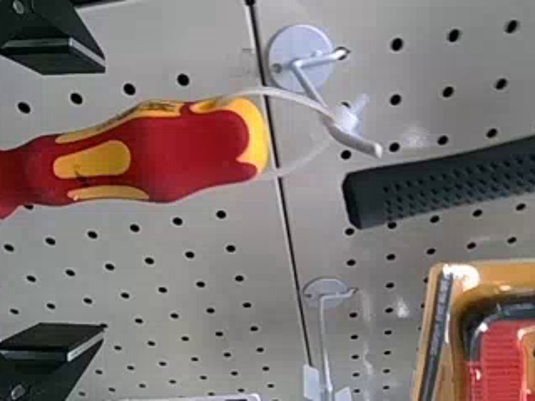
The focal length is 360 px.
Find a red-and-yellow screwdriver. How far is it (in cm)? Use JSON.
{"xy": [159, 154], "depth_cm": 10.6}
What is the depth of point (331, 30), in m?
0.18
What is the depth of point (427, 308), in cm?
19.0
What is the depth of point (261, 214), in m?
0.24
